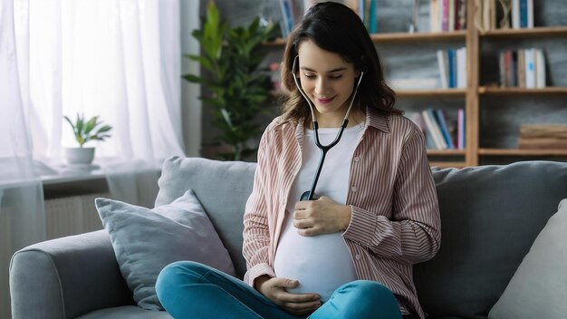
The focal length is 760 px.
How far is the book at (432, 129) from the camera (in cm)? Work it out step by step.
Edges: (425, 109), (442, 149)
Real size: about 23.6 cm
Size in the image = sqrt((442 - 425)^2 + (149 - 109)^2) = 43 px
Depth = focal length * real size / size in the image = 760 * 23.6 / 43 = 417.1 cm
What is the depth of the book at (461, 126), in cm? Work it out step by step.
Edges: (460, 108), (460, 149)
Real size: about 22.0 cm
Size in the image = 149 - 108 = 41 px
Depth = focal length * real size / size in the image = 760 * 22.0 / 41 = 407.8 cm
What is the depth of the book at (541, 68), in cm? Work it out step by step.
Edges: (539, 48), (541, 88)
Real size: about 20.4 cm
Size in the image = sqrt((541 - 539)^2 + (88 - 48)^2) = 40 px
Depth = focal length * real size / size in the image = 760 * 20.4 / 40 = 387.6 cm
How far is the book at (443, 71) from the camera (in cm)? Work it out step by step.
Edges: (442, 49), (445, 88)
Real size: about 21.2 cm
Size in the image = sqrt((445 - 442)^2 + (88 - 49)^2) = 39 px
Depth = focal length * real size / size in the image = 760 * 21.2 / 39 = 413.1 cm
